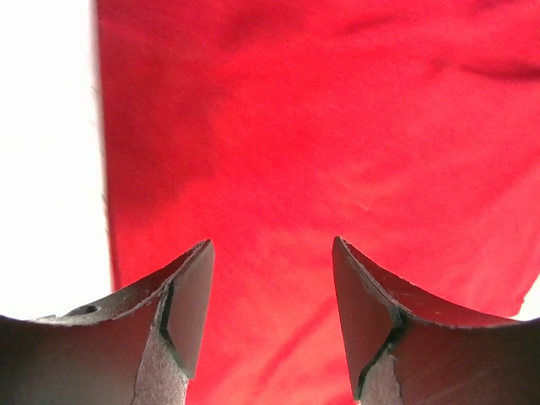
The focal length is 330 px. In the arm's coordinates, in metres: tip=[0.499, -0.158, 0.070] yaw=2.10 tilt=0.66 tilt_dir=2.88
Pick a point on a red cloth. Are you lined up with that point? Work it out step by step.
Red cloth: pixel (274, 126)
Where the gripper would land, going straight down: (229, 204)
Error right in the image ≈ 0.028 m
Error up in the image ≈ 0.042 m
Image right, in the arm's axes = (cos(yaw), sin(yaw)) = (cos(2.10), sin(2.10)) = (-0.505, 0.863)
Image up, in the arm's axes = (-sin(yaw), cos(yaw)) = (-0.863, -0.505)
Move = error right · image right + error up · image up = 0.028 · (-0.505, 0.863) + 0.042 · (-0.863, -0.505) = (-0.050, 0.003) m
Target = tip + move = (0.499, -0.158) + (-0.050, 0.003) = (0.449, -0.155) m
Distance to move = √((-0.050)² + 0.003²) = 0.050 m
Lined up (within 0.02 m)? 0.050 ≥ 0.02, so no
